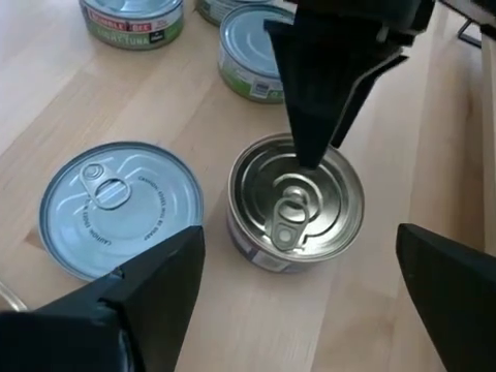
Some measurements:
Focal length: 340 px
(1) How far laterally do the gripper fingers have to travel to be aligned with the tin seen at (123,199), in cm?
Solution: Left 9 centimeters.
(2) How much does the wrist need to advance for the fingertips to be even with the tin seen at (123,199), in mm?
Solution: 78 millimeters.
